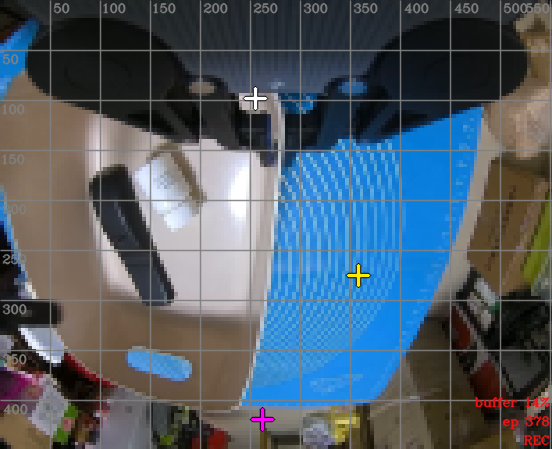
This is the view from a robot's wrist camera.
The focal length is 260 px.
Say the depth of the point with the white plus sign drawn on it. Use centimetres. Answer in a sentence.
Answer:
The depth is 18.9cm.
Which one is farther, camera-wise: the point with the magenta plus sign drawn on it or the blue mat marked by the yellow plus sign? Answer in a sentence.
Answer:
I think the point with the magenta plus sign drawn on it.
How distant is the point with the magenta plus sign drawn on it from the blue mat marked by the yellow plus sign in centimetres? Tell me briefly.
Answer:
Somewhere around 172.6cm.
